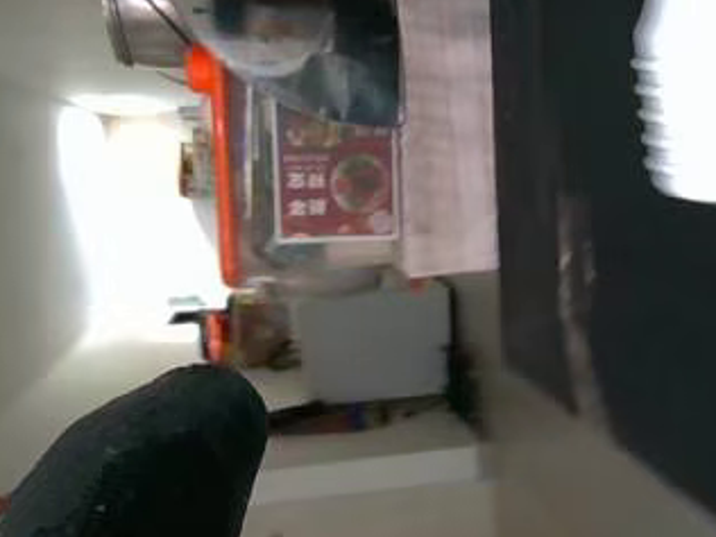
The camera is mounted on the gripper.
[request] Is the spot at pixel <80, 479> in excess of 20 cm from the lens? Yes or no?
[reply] No.
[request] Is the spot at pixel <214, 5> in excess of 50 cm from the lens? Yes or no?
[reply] Yes.
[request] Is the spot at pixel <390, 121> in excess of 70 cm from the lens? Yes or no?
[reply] Yes.
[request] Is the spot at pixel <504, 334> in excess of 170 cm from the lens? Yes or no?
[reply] No.
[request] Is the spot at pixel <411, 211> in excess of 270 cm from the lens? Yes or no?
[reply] No.
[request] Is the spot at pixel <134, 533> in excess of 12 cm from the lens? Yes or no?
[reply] No.
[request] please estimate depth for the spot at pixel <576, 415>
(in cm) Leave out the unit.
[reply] 63.0
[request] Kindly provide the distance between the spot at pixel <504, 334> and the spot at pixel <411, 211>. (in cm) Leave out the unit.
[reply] 49.3
